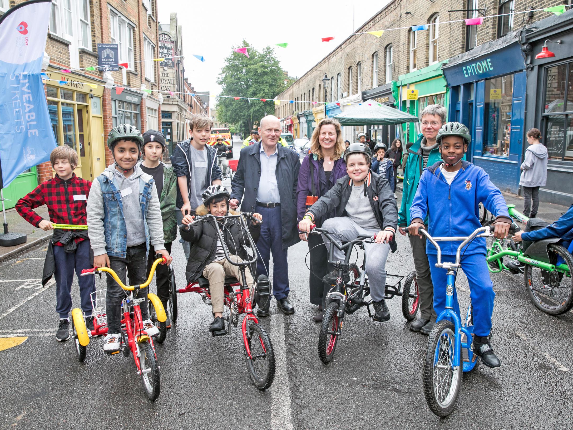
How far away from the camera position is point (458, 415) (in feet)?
10.6

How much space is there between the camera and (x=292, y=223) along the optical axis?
17.1 feet

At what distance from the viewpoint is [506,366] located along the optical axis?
3923 mm

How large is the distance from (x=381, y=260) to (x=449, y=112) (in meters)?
16.0

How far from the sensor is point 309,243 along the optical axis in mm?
5171

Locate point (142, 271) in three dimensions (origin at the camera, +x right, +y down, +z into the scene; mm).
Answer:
(-1232, 482, 4145)

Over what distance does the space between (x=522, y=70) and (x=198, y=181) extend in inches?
463

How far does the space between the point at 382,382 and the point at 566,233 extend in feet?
9.06

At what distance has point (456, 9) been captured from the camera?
669 inches

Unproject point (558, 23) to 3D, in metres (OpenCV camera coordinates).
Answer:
(6.39, -4.50, 11.44)

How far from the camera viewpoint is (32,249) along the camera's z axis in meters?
8.73

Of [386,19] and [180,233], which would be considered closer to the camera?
[180,233]

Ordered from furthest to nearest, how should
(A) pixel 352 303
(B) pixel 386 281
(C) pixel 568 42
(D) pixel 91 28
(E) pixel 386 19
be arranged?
(E) pixel 386 19 → (D) pixel 91 28 → (C) pixel 568 42 → (B) pixel 386 281 → (A) pixel 352 303

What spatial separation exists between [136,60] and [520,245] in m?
20.2

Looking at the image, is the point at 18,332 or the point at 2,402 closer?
the point at 2,402

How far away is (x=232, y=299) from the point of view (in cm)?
419

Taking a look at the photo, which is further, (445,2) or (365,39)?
(365,39)

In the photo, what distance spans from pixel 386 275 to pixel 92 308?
9.06 feet

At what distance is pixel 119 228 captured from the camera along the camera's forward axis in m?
3.87

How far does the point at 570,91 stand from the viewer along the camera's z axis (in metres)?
11.8

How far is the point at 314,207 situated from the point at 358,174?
0.51 metres

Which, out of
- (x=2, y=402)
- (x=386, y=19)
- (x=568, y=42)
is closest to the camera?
(x=2, y=402)

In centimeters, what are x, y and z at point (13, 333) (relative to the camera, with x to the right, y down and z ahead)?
(-270, 118, 478)
